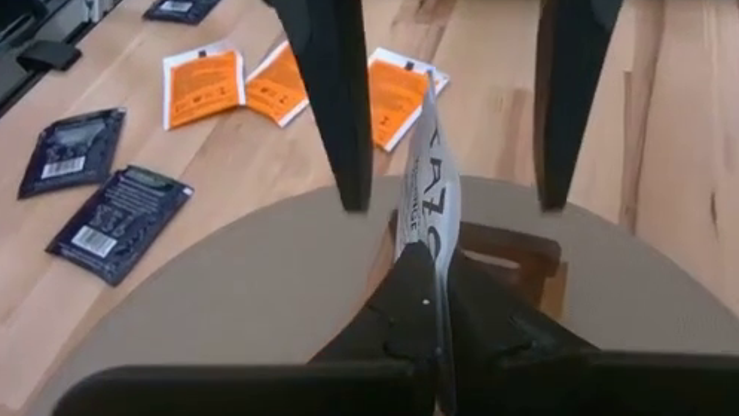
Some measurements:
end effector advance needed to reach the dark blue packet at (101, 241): 17.0 cm
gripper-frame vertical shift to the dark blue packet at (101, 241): 8.3 cm down
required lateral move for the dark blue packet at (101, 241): Left
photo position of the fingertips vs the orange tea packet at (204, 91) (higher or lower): Lower
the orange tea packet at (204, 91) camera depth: 37.2 cm
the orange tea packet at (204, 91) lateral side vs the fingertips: Left
